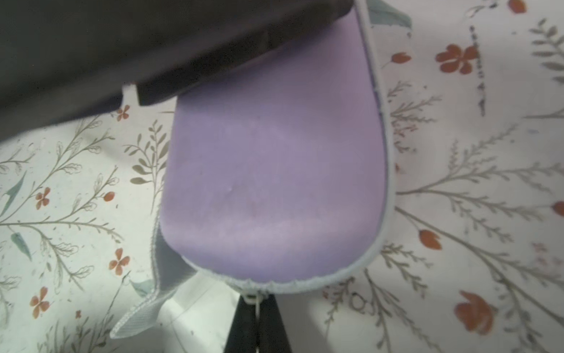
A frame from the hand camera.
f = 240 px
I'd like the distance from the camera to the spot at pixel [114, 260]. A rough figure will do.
13 cm
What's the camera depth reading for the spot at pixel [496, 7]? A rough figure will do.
13 cm
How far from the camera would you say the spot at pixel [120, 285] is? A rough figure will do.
12 cm
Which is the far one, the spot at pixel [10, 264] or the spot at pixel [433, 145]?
the spot at pixel [10, 264]
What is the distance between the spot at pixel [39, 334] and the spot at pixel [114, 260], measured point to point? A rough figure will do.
5 cm
